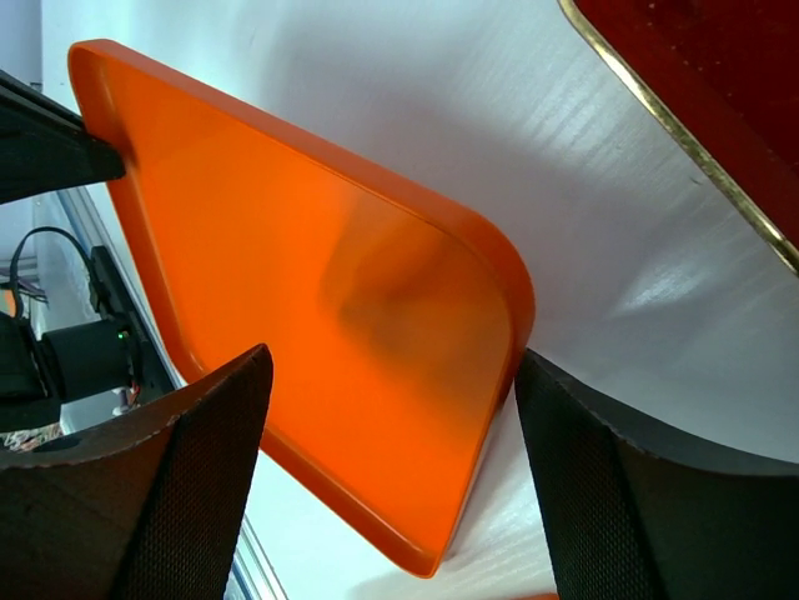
Q: Project the fingertip-to-orange lid vector onto the approach axis: how long is it?
A: Approx. 0.5 inches
Q: So if I just push forward from here, do I pass within 1 inch of the orange lid? Write 1 for yes and 0 for no.
A: 1
